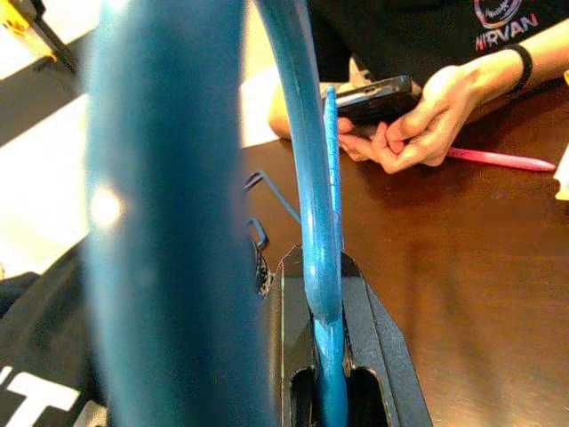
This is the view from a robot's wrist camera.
The nearer to the camera, of pixel (369, 187) and pixel (498, 65), is pixel (498, 65).
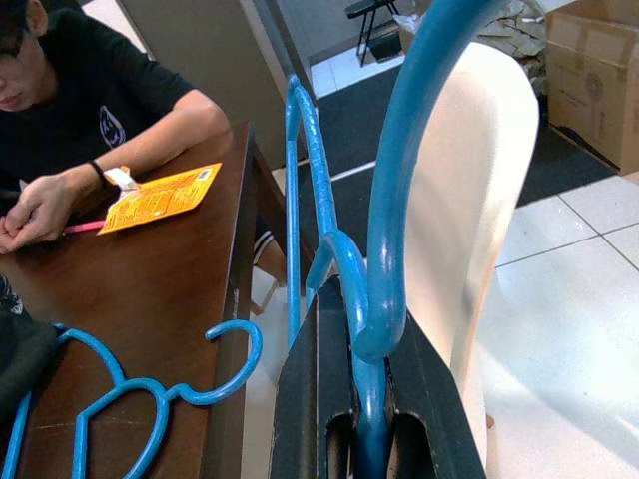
The nearer to the camera, of pixel (229, 132) and pixel (610, 338), is pixel (229, 132).
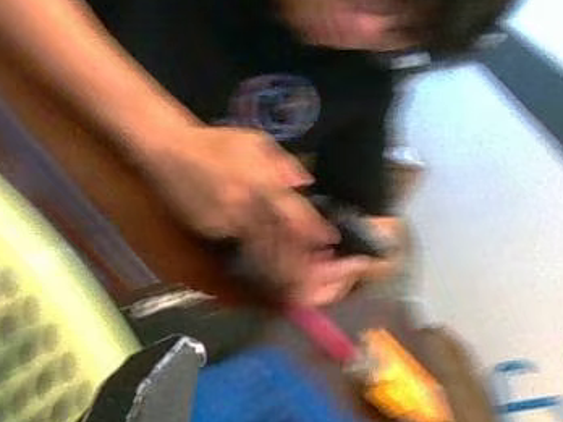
The nearer to the camera, of pixel (151, 220) and pixel (363, 356), is pixel (151, 220).
